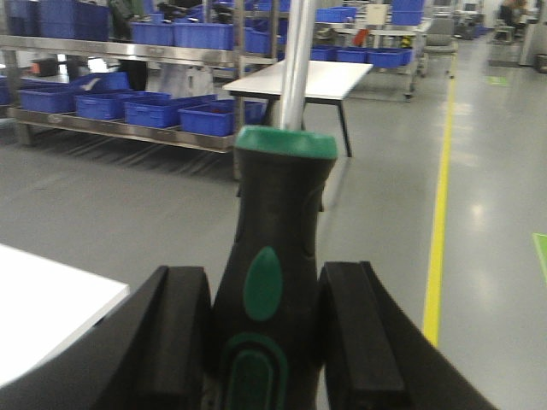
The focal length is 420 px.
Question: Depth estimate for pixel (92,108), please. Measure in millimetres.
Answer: 2967 millimetres

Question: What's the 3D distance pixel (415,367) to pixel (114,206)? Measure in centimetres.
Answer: 260.6 centimetres

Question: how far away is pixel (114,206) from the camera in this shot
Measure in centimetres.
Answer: 251.1 centimetres

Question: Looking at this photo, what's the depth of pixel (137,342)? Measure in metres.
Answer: 0.080 metres

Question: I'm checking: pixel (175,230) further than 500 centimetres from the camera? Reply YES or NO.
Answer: NO

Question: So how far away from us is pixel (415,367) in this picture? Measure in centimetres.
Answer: 7.5 centimetres

